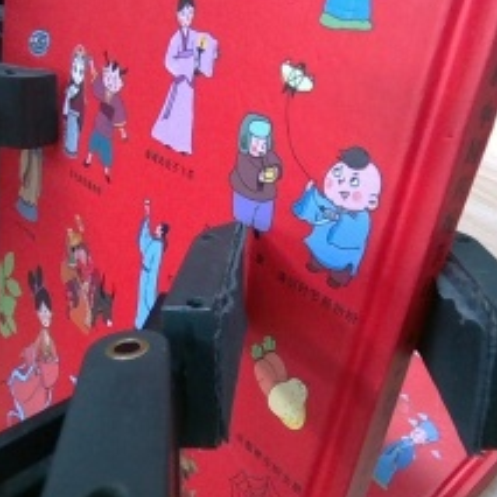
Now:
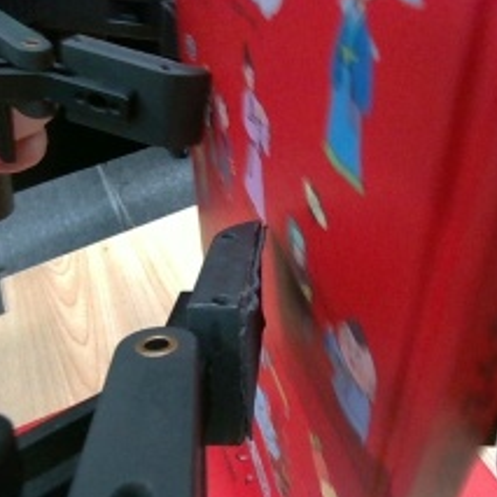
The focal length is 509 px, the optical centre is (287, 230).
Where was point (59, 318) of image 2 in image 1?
out of view
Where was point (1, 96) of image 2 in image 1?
moved
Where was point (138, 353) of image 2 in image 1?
on the gripper
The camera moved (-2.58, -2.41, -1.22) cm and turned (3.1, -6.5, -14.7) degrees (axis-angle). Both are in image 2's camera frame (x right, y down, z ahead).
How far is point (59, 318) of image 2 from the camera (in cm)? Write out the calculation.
Same point in image 1: out of view, so can't triangulate
Depth ≈ 34.8 cm
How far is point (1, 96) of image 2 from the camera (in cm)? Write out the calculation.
Same point in image 1: it moved, so can't triangulate
Depth ≈ 13.5 cm
